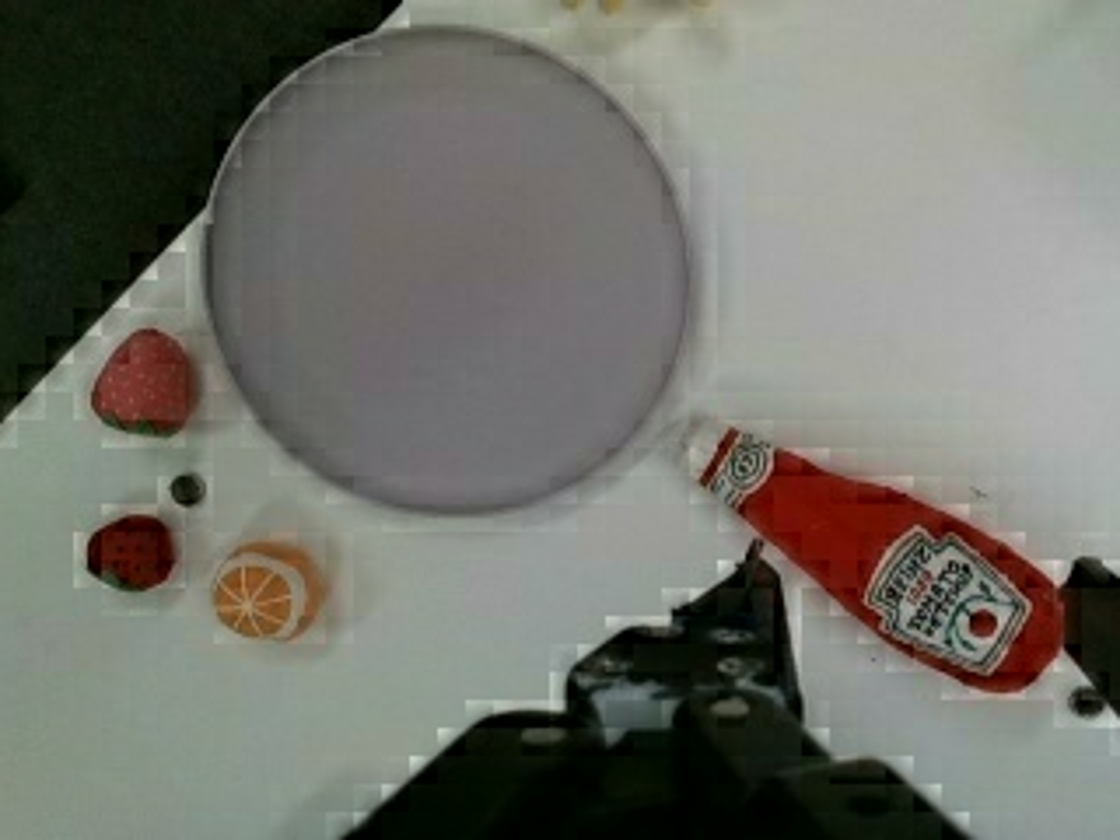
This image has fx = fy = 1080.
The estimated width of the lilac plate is 245 mm.
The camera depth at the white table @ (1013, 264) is 568 mm.
